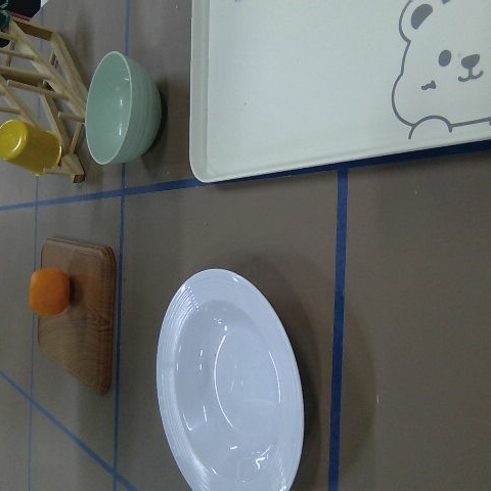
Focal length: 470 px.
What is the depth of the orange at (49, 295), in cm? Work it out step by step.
Real size ≈ 7.3 cm
Edges: (49, 268), (49, 315)
Size in pixels = 315 − 268 = 47 px
Depth = focal length × real size ÷ size in pixels = 470 × 7.3 ÷ 47 = 73.0 cm
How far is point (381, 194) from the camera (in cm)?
34.6
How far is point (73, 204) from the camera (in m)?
0.804
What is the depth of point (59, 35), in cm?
85.7
